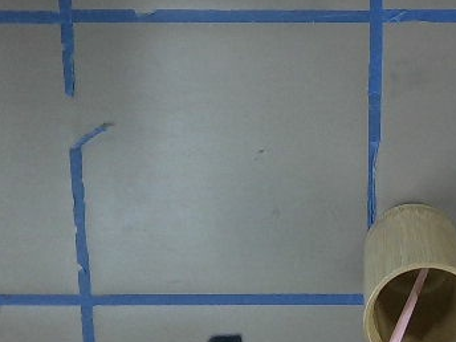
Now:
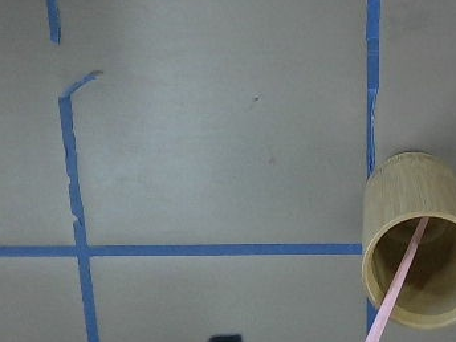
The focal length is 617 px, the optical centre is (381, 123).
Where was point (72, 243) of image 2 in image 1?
[76, 292]
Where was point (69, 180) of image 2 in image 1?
[76, 230]
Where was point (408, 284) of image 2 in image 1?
[409, 335]
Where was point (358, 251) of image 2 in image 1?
[359, 301]
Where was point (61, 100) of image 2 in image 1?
[72, 150]
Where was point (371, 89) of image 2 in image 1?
[373, 142]
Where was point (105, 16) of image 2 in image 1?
[118, 71]
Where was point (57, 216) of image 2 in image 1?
[63, 265]
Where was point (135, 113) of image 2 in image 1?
[144, 164]
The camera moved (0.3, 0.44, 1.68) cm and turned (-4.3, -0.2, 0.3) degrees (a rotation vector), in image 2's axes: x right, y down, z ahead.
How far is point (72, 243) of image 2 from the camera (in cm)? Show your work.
Match in image 1: (76, 292)
Lens distortion: small
With the camera's turn undone = (76, 292) rotated by (4.3, 0.2, -0.3) degrees = (85, 244)
Disparity in x = 85 - 72 = 13 px
Pixels from centre = 85 - 381 = -296 px
Depth = (focal length × move right - pixels from centre × move ahead) / disparity = (617 × 0.3 - (-296) × 1.68) / 13 = (185.1 - (-497.28)) / 13 = 682.38 / 13 = 52.5 cm
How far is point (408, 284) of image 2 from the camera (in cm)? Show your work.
Match in image 1: (409, 335)
Lens distortion: small
With the camera's turn undone = (409, 335) rotated by (4.3, 0.2, -0.3) degrees = (411, 284)
Disparity in x = 411 - 408 = 3 px, too small to triangulate
Depth by eye ≈ 43.7 cm
